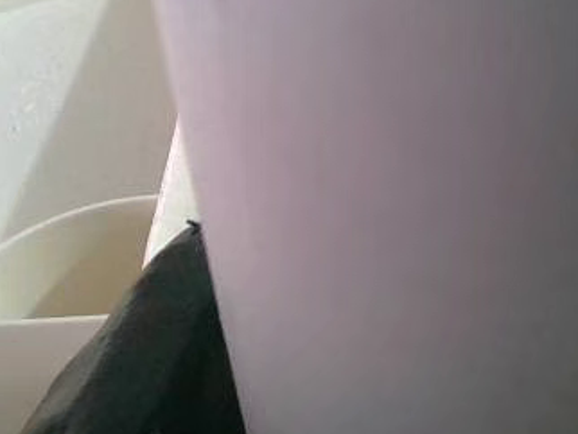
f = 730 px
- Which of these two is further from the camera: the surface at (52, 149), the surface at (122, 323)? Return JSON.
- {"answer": "surface at (52, 149)"}
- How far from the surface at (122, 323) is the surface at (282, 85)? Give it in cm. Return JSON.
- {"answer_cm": 2.9}
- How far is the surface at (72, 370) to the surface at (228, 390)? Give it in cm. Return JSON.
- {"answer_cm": 1.4}
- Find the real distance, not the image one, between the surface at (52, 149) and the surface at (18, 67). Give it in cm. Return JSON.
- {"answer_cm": 5.2}
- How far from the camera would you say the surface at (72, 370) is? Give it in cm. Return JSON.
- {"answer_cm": 6.7}
